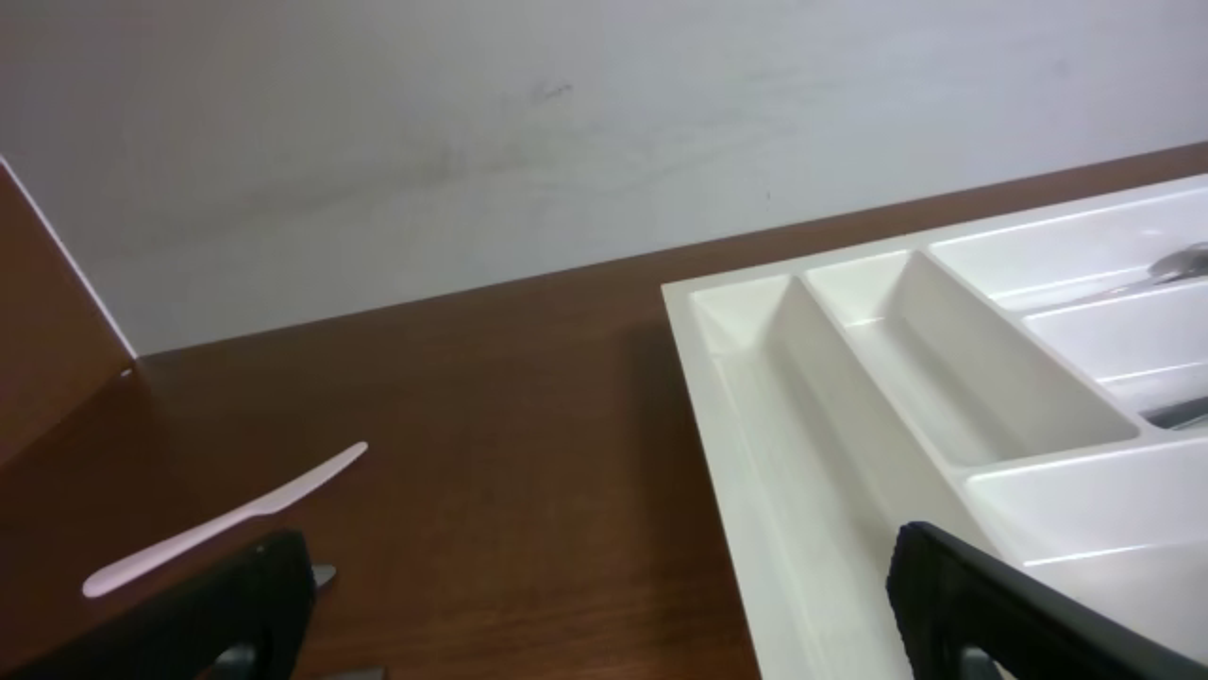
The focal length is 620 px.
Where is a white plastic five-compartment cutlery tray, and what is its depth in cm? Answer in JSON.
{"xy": [916, 388], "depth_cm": 36.3}
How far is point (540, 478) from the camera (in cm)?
36.5
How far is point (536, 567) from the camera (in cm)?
30.8
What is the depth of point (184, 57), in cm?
53.0
